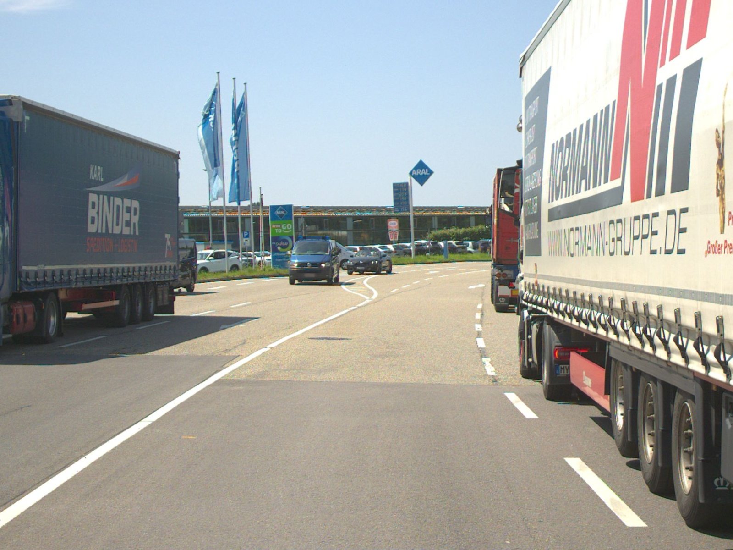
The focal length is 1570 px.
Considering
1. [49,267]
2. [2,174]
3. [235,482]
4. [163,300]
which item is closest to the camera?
[235,482]

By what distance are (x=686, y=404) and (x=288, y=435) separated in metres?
5.29

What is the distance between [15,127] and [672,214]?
16995 millimetres

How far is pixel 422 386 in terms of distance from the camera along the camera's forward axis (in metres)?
19.1

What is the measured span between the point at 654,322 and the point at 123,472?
4011mm

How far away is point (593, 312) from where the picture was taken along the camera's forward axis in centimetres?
1283

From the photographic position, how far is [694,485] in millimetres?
8946

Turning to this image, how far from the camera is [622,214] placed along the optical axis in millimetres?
10963

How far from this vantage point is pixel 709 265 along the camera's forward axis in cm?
782

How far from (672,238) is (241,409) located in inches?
309

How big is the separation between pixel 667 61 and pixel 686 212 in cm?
113

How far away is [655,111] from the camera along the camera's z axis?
31.1ft

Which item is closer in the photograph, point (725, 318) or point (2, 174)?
point (725, 318)

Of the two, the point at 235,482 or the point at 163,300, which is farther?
the point at 163,300

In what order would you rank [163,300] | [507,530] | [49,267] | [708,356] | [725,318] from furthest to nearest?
[163,300], [49,267], [507,530], [708,356], [725,318]

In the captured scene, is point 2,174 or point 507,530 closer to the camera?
point 507,530

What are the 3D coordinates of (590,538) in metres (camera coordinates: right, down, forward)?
(1.24, 1.45, 8.71)

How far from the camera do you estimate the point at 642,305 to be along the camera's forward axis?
10237 mm

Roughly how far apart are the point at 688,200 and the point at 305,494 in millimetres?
3286

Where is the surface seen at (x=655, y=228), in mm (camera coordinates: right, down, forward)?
(1743, -283, 9464)

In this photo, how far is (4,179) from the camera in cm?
2281

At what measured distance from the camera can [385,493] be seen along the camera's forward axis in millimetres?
10184

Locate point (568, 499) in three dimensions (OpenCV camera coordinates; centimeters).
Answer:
(129, 142, 1000)
